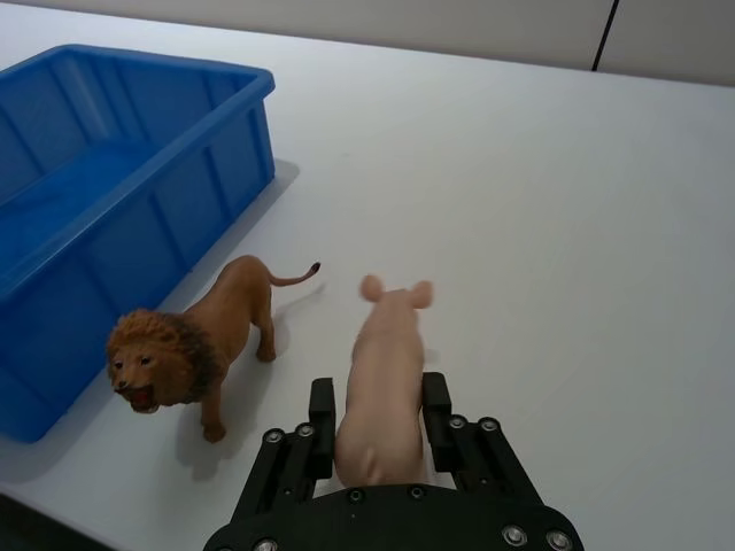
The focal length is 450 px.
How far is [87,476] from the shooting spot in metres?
0.184

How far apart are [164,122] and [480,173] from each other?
9.38 inches

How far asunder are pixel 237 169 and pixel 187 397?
165 millimetres

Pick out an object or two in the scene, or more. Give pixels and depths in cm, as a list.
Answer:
- lion (200, 339): 16.0 cm
- blue bin (171, 75): 30.7 cm
- pink pig (385, 367): 16.3 cm
- white table (550, 173): 32.6 cm

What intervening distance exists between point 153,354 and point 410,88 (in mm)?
365

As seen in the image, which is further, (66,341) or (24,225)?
(24,225)

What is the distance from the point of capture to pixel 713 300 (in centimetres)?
24.3

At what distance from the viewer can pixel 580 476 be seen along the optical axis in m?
0.182

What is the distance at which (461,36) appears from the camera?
476 millimetres

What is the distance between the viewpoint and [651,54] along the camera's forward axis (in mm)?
427

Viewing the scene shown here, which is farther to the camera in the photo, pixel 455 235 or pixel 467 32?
pixel 467 32

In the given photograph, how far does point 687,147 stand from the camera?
1.134ft

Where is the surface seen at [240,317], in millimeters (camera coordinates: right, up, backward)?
(-52, -17, -189)

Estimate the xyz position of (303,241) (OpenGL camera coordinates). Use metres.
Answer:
(-0.038, 0.021, -0.281)

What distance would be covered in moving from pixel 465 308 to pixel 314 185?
0.146 meters

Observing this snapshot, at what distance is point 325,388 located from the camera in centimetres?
16.2

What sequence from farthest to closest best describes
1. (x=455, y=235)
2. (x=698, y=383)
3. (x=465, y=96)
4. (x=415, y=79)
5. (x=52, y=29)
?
(x=52, y=29)
(x=415, y=79)
(x=465, y=96)
(x=455, y=235)
(x=698, y=383)

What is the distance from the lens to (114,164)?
0.340 m
